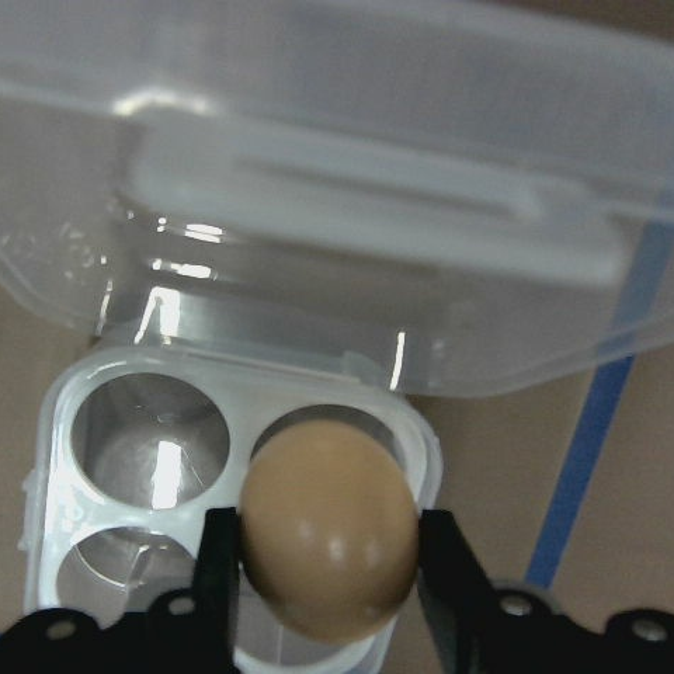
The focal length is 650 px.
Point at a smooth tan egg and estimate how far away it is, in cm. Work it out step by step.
Position in the image: (327, 513)
Edge pixels: (329, 420), (329, 642)
Apparent span = 642 - 420 = 222 px
Actual span ≈ 4.8 cm
Depth = focal length * actual span / apparent span = 650 * 4.8 / 222 = 14.1 cm
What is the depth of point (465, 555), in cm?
12.7
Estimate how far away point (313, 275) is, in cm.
17.7
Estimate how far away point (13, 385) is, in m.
0.193
